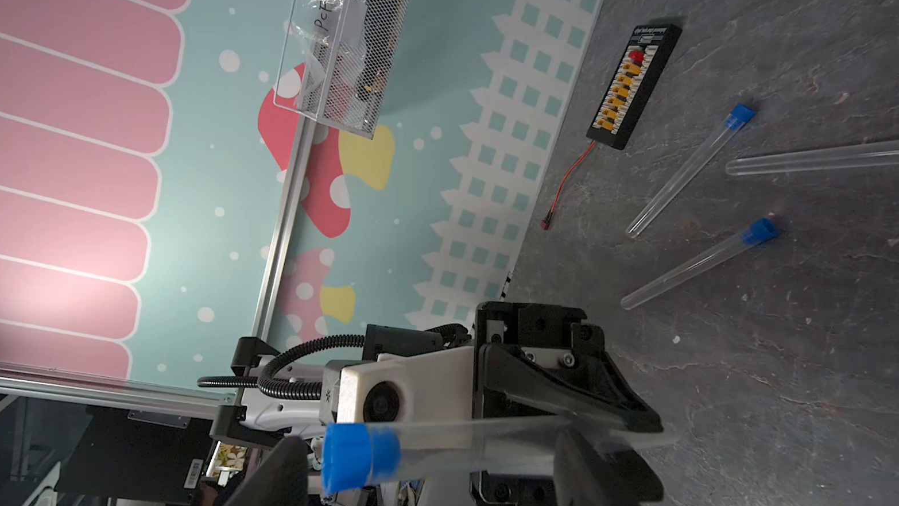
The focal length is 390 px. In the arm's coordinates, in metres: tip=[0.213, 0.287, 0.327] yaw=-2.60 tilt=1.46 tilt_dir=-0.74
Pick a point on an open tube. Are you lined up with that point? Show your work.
Open tube: pixel (855, 157)
Where the gripper would land if lowered vertically: right of the image
Offset right in the image ≈ 0.065 m, ignoring height (the point only appears left of the landing spot because of the viewpoint)
Offset up in the image ≈ 0.212 m
Image right, in the arm's axes = (cos(yaw), sin(yaw)) = (cos(-2.60), sin(-2.60)) = (-0.857, -0.516)
Image up, in the arm's axes = (-sin(yaw), cos(yaw)) = (0.516, -0.857)
Move = offset right · image right + offset up · image up = 0.065 · (-0.857, -0.516) + 0.212 · (0.516, -0.857) = (0.054, -0.215) m
New position = tip + move = (0.213, 0.287) + (0.054, -0.215) = (0.267, 0.072) m
Distance to move = √(0.054² + (-0.215)²) = 0.222 m
Lined up (within 0.02 m)? 0.222 ≥ 0.02, so no
